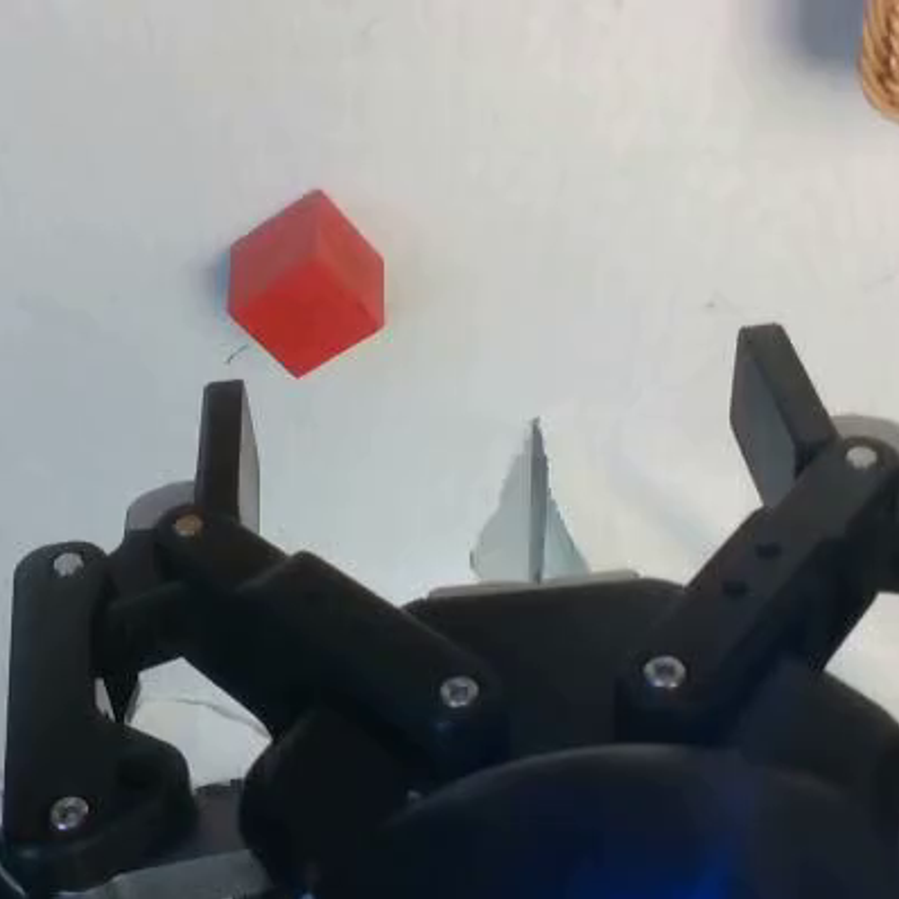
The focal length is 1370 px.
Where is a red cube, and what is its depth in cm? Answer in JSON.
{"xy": [308, 281], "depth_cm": 57.2}
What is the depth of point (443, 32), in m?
0.548
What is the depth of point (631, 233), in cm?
61.4
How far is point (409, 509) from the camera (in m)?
0.744
